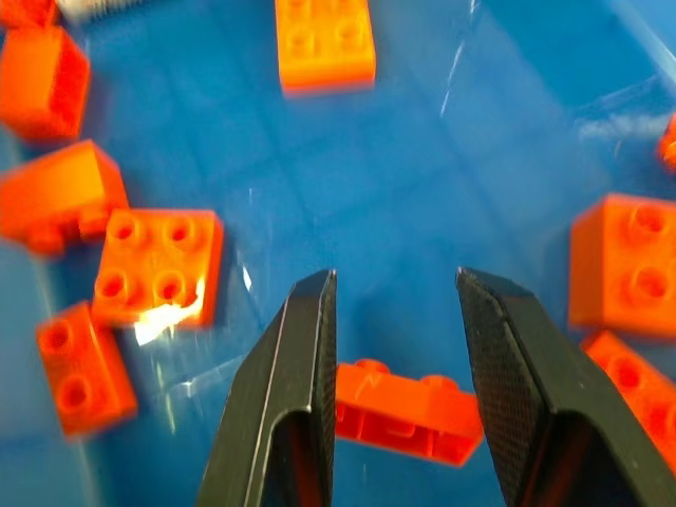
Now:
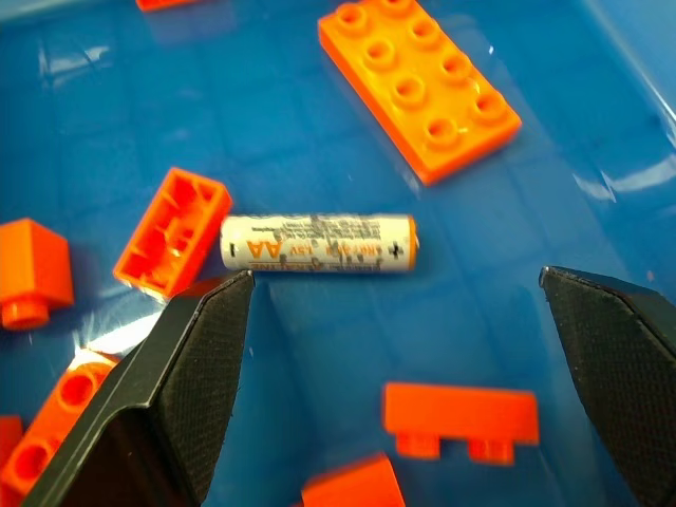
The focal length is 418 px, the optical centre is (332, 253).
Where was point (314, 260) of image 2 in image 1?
moved
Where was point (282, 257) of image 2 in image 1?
moved
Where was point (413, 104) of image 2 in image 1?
moved
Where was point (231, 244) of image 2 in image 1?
moved
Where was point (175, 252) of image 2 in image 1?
moved
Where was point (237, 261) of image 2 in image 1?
moved
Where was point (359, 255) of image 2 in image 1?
moved
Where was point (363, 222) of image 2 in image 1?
moved
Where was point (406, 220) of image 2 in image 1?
moved
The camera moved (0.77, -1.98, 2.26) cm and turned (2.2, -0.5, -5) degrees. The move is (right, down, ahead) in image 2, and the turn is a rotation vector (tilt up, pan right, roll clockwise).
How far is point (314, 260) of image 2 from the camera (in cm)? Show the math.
Match in image 1: it moved, so can't triangulate
Depth ~ 10.6 cm
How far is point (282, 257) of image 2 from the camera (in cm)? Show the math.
Match in image 1: it moved, so can't triangulate
Depth ~ 10.5 cm
